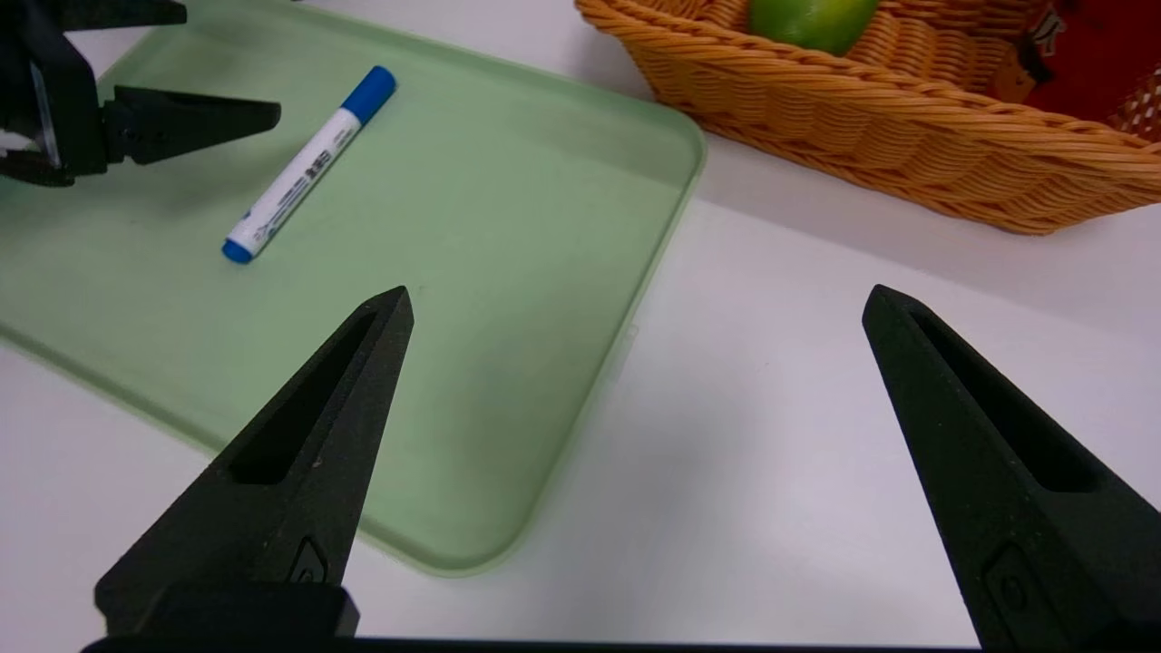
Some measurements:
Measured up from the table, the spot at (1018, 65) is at 4.7 cm.
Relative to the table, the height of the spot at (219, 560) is 19.7 cm.
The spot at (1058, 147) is 8.4 cm above the table.
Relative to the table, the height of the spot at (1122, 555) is 18.9 cm.
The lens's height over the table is 26.1 cm.
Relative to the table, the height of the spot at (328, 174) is 0.0 cm.
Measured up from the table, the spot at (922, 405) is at 16.5 cm.
